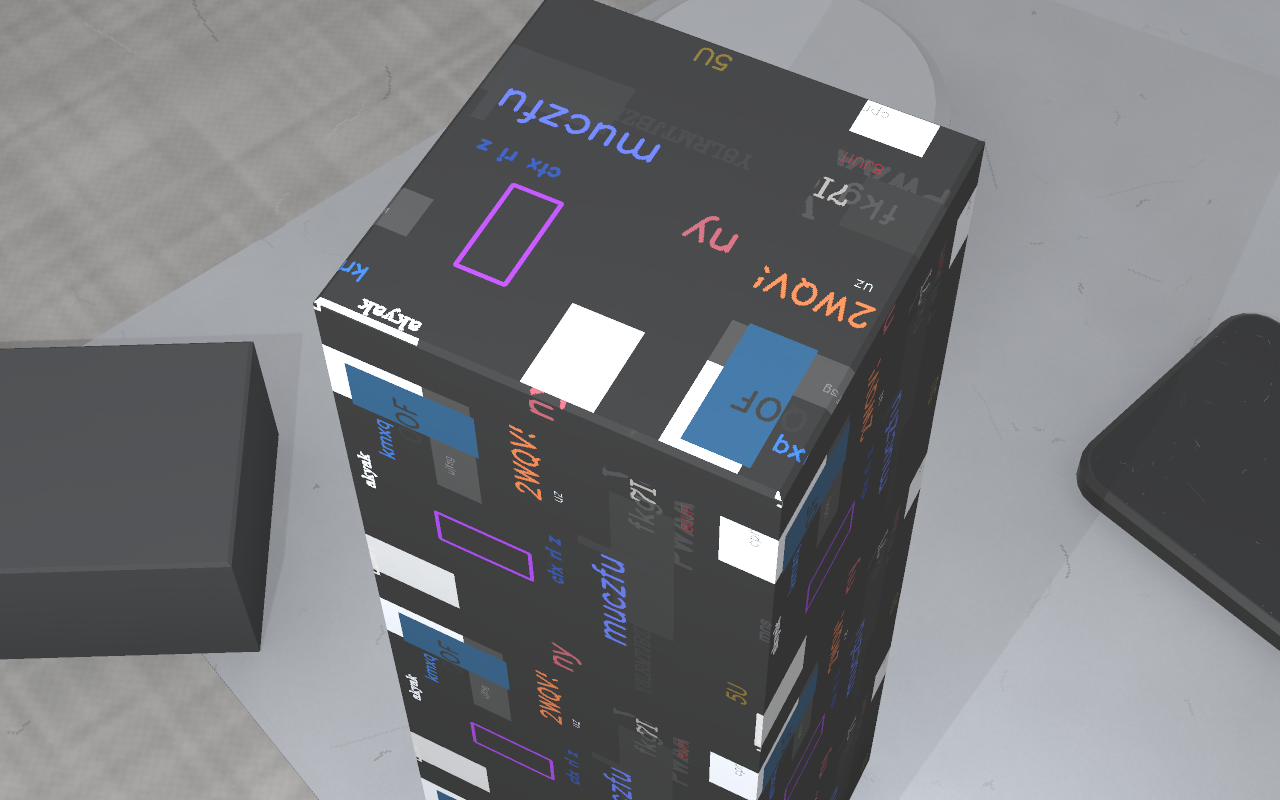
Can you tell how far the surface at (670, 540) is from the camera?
about 268 mm
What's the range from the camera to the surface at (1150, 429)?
about 479 mm
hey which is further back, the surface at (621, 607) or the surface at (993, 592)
the surface at (993, 592)
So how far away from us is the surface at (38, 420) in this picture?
about 446 mm
